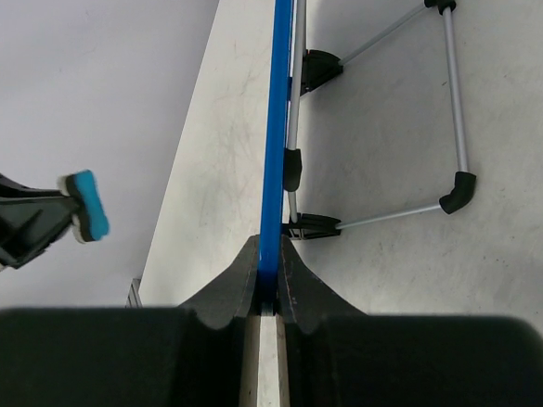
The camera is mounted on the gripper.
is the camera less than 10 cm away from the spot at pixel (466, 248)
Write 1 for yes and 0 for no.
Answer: 0
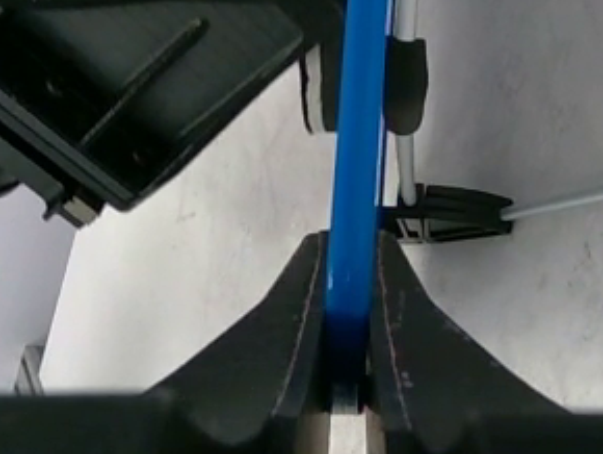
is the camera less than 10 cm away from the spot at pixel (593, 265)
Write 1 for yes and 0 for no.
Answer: 0
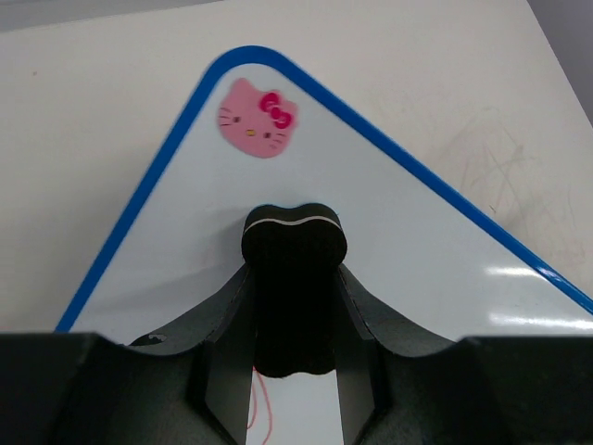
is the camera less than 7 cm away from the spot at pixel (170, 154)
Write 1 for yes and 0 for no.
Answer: 0
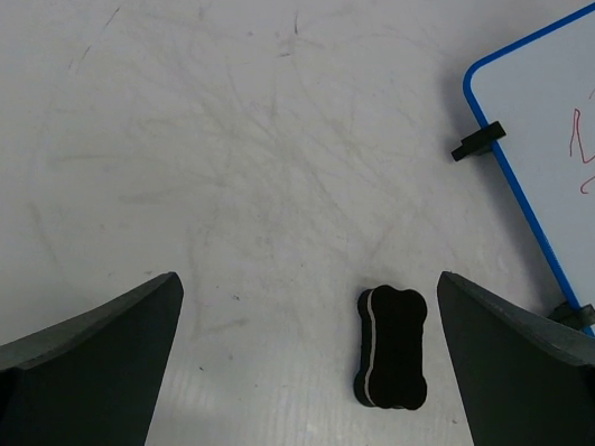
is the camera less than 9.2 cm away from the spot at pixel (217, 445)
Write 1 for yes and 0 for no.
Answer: 0
